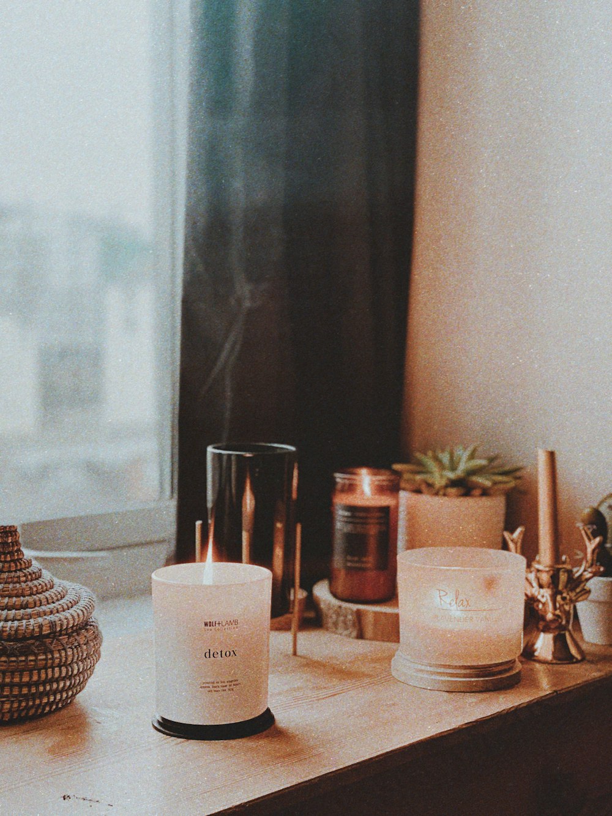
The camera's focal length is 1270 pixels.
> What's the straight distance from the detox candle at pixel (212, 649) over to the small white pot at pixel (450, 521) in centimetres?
Roughly 28.8 centimetres.
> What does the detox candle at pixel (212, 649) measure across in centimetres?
Roughly 7.1 centimetres.
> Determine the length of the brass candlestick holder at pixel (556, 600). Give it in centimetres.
Roughly 10.7 centimetres.
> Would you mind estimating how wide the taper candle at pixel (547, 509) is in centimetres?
Roughly 1.4 centimetres.
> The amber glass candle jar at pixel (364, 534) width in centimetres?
Roughly 5.1 centimetres.
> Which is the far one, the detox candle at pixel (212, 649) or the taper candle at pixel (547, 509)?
The taper candle.
